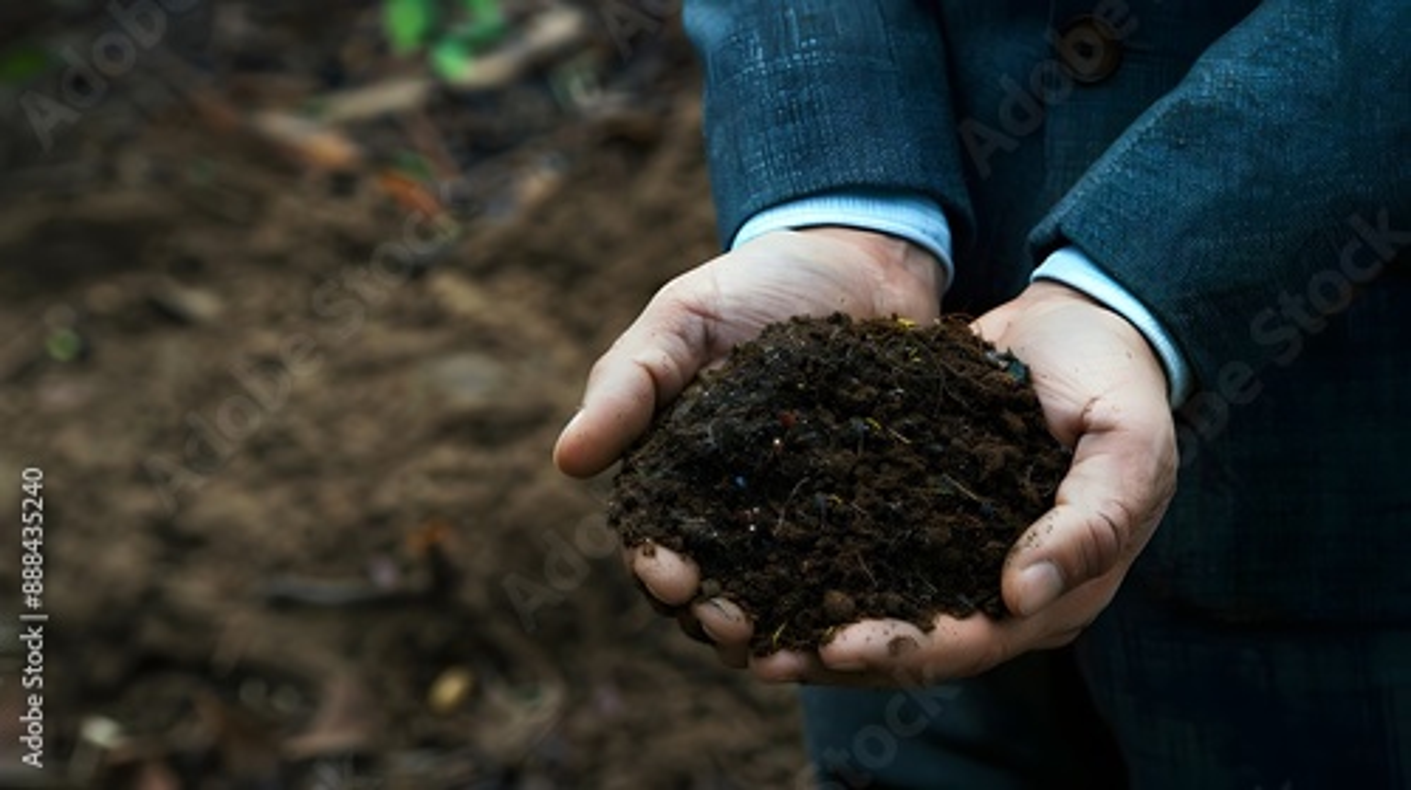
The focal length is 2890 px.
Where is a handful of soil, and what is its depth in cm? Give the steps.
Pixel: (845, 475)
Edges: (608, 514), (1065, 452)
Span in pixels = sqrt((1065 - 608)^2 + (514 - 452)^2) = 461 px
Real span: about 15.6 cm
Depth = focal length * real span / span in pixels = 2890 * 15.6 / 461 = 97.8 cm
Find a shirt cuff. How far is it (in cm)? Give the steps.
Pixel: (864, 218)
Edges: (754, 215), (949, 227)
Span in pixels = sqrt((949 - 754)^2 + (227 - 215)^2) = 195 px
Real span: about 7.0 cm
Depth = focal length * real span / span in pixels = 2890 * 7.0 / 195 = 103.7 cm
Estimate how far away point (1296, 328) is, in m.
0.970
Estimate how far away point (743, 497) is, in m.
0.982
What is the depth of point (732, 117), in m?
1.045
